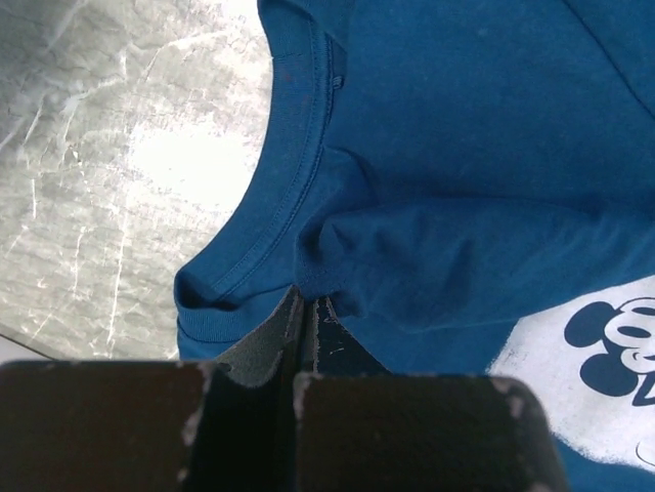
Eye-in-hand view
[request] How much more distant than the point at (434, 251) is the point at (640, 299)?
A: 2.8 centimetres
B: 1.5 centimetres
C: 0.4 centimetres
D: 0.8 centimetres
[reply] A
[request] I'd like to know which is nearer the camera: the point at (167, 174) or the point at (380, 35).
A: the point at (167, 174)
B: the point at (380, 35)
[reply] B
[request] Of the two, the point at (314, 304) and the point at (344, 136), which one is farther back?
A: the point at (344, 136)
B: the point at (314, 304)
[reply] A
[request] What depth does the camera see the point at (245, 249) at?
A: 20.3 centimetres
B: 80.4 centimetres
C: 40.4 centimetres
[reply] A
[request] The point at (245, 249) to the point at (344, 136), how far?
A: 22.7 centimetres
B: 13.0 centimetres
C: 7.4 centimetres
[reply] C
